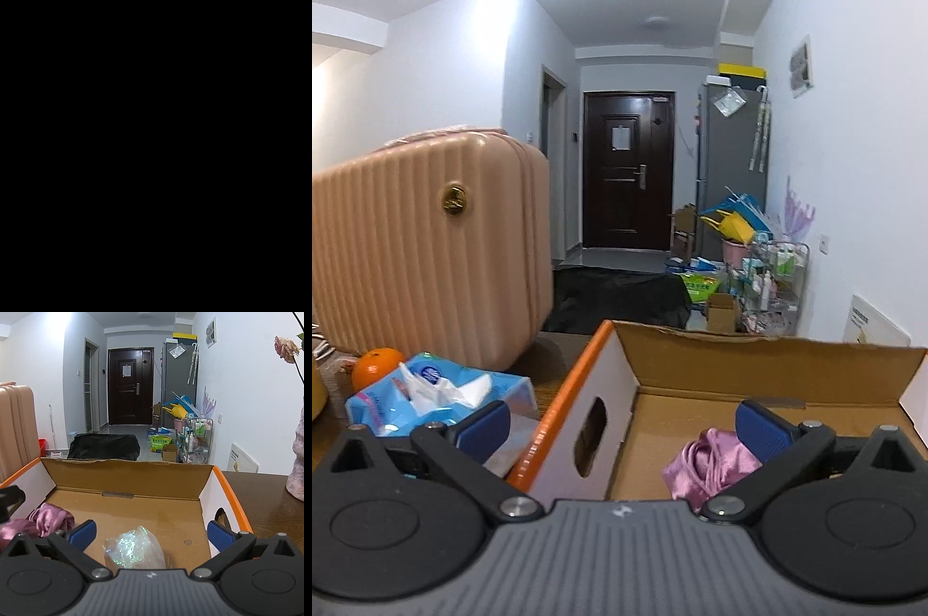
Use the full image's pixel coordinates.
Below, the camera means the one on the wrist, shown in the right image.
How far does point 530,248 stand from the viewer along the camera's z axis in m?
0.33

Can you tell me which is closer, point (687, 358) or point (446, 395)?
point (446, 395)

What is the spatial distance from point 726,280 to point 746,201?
590 mm

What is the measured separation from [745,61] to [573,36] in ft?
6.39

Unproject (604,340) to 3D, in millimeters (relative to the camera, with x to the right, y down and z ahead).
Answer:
(-12, 25, 277)

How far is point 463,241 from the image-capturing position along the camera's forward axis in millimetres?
276

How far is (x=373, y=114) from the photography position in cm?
222.6

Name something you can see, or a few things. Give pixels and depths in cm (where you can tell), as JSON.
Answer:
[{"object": "open cardboard box", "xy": [763, 365], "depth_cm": 29.3}, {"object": "purple satin cloth", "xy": [708, 467]}, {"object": "blue tissue pack", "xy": [436, 393], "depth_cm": 20.4}, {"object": "pink ribbed suitcase", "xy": [427, 246], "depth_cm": 28.0}]

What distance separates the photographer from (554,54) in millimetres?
2972

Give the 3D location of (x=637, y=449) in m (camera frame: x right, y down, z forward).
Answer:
(0.013, 0.108, 0.255)

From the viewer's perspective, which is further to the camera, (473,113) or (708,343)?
(473,113)

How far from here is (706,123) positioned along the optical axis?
2463mm

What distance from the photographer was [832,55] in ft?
3.74

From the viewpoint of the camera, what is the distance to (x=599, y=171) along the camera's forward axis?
4404 millimetres

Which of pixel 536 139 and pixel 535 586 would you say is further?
pixel 536 139

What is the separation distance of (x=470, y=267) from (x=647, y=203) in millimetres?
4409

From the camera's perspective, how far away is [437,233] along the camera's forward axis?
0.28 metres

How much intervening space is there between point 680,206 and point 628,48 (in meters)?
2.18
